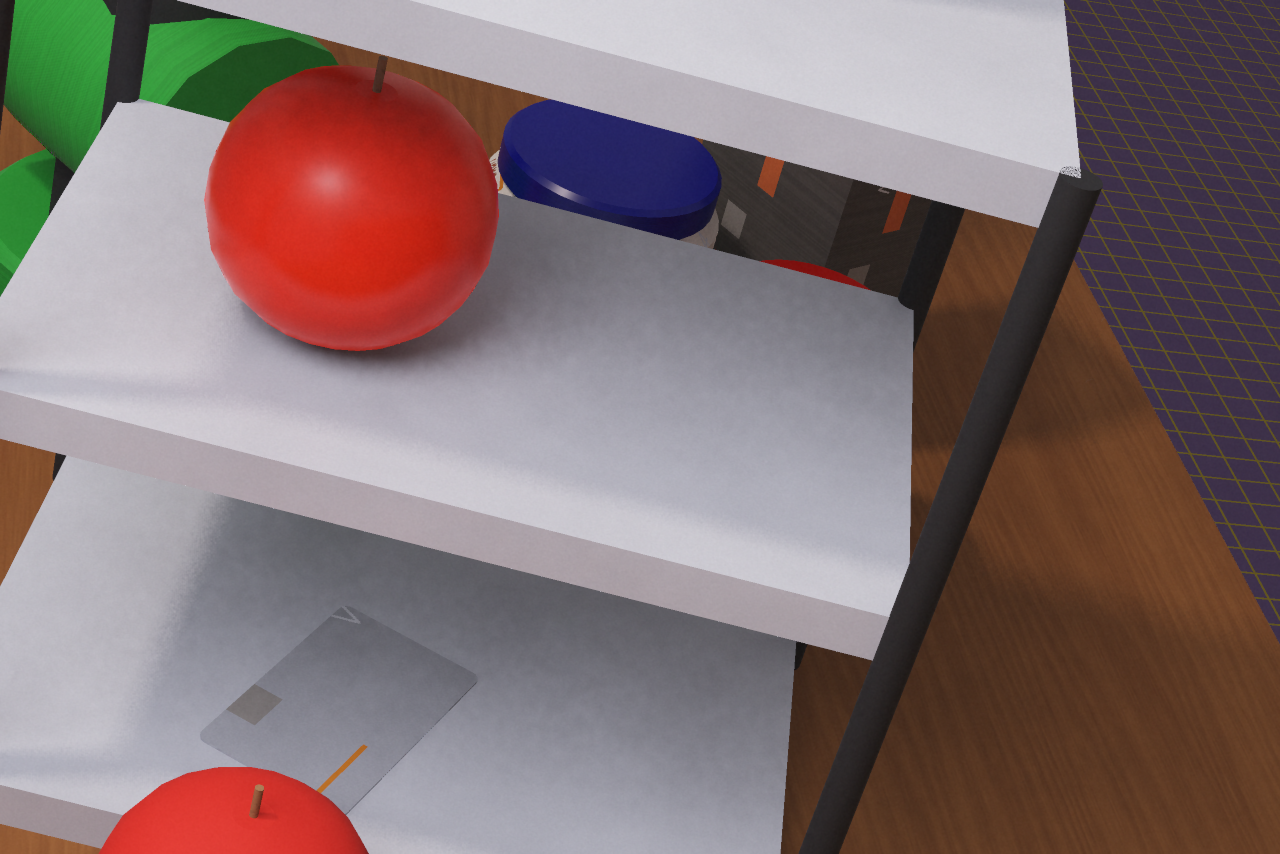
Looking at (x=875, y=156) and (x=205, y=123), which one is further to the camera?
(x=205, y=123)

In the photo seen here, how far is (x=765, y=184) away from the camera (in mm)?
978

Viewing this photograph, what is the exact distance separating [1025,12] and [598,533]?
18.0cm

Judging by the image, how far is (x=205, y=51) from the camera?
2.921 feet

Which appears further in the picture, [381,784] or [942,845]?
[942,845]

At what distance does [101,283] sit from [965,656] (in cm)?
37.1

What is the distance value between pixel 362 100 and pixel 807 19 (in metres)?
0.127

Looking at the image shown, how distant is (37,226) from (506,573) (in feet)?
0.761

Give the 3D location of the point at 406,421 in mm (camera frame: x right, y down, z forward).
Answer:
(-65, -2, 708)

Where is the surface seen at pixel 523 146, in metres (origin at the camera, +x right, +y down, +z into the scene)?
(-0.042, -0.101, 0.921)

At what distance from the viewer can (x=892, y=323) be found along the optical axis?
2.674 ft

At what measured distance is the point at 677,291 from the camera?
79.9cm

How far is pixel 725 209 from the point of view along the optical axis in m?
0.998

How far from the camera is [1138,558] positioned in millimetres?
1023

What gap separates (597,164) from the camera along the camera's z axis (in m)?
0.924

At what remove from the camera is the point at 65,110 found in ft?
3.004

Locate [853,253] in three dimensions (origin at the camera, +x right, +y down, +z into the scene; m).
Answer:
(0.081, -0.066, 0.969)

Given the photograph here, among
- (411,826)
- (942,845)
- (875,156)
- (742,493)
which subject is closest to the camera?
(875,156)

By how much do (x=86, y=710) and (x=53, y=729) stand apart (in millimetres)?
14

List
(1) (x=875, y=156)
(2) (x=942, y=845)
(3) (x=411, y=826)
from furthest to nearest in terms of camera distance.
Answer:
(2) (x=942, y=845) > (3) (x=411, y=826) > (1) (x=875, y=156)

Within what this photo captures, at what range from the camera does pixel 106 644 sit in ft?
2.672

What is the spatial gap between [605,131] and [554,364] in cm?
21.7

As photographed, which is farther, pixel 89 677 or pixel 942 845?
pixel 942 845
